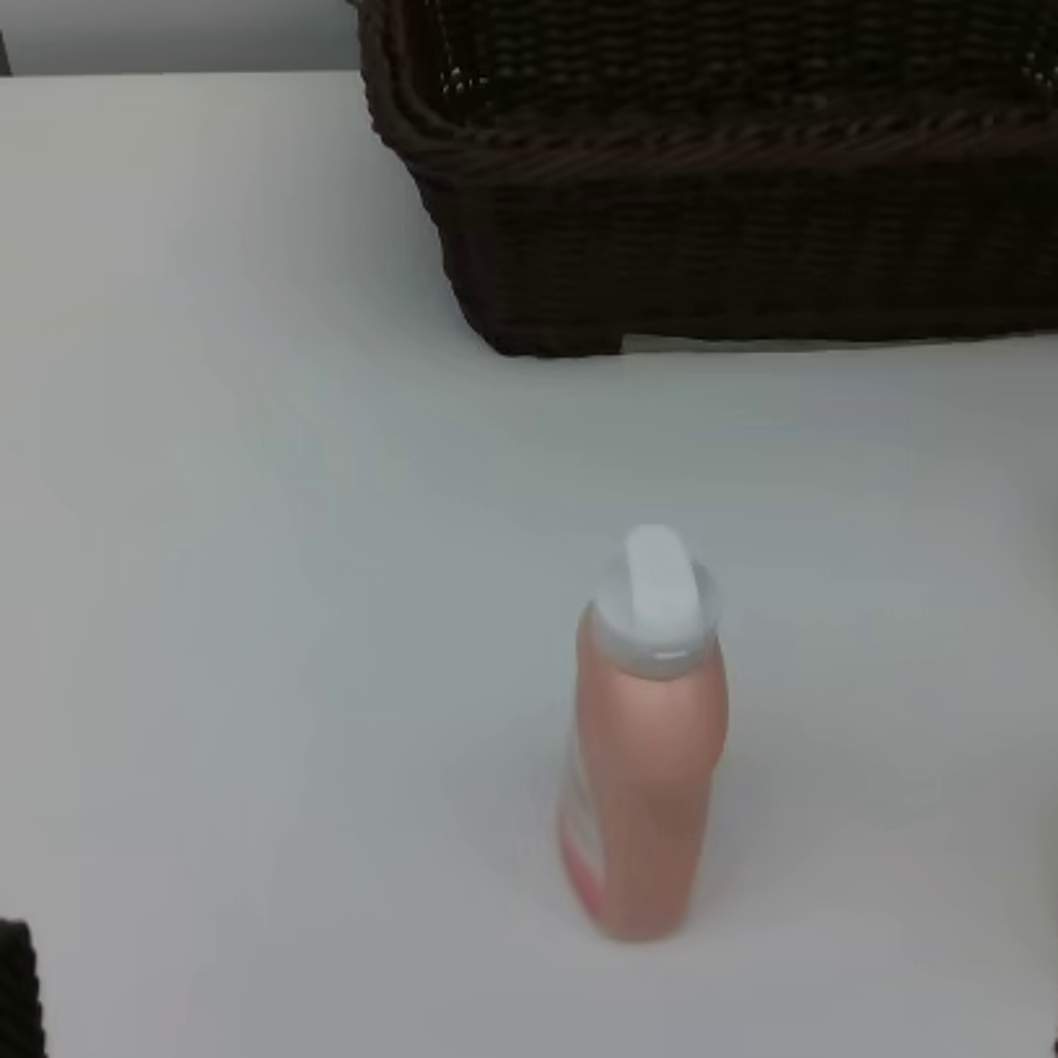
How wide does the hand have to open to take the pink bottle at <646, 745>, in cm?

Best guess: 3.4 centimetres.

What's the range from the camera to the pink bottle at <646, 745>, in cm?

Approximately 34.1 centimetres.

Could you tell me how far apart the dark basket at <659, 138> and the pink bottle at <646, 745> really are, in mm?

Just about 196 millimetres.

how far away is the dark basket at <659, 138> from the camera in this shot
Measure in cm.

It's 45.1 centimetres away.

